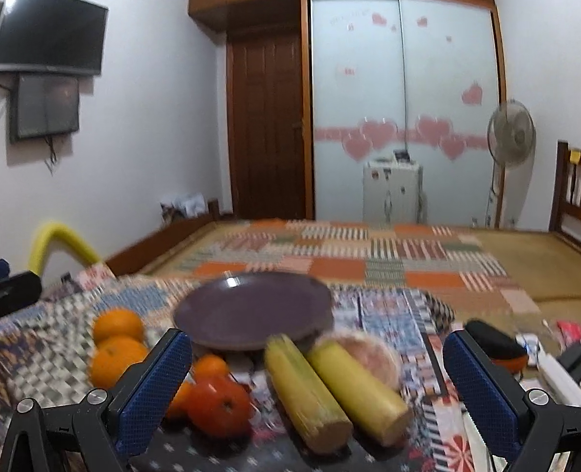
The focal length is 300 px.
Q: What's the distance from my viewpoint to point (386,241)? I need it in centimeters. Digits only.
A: 118.0
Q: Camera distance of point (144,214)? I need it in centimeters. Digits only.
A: 187.6
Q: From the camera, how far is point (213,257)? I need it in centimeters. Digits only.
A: 111.5
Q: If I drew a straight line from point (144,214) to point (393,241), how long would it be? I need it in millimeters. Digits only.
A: 1587
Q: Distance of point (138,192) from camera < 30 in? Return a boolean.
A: False
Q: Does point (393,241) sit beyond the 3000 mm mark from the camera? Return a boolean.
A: False
